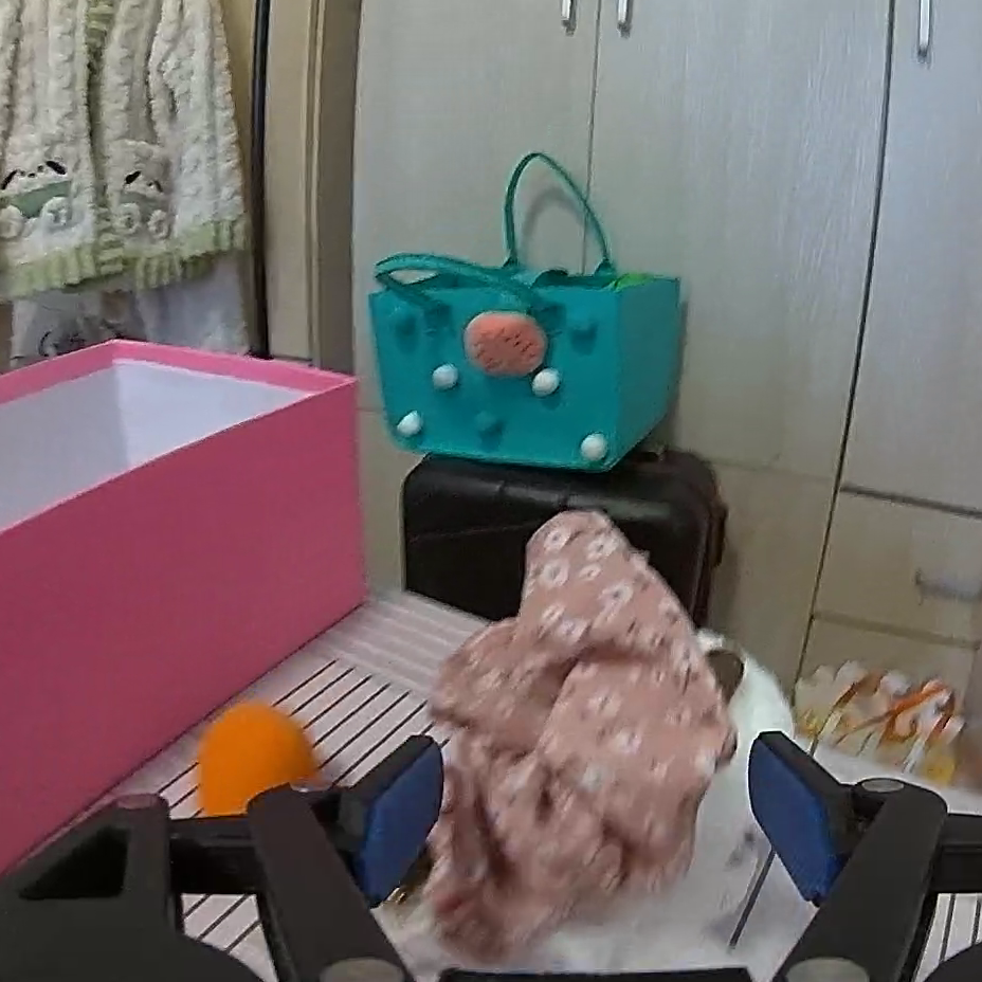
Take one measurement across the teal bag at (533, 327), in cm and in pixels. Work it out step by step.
Real span ~ 33.7 cm
Edge pixels: (415, 450), (609, 250)
Span in pixels = sqrt((609 - 415)**2 + (450 - 250)**2) = 279 px
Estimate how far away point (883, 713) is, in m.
0.990
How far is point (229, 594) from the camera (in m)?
0.284
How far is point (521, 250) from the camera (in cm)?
95.3
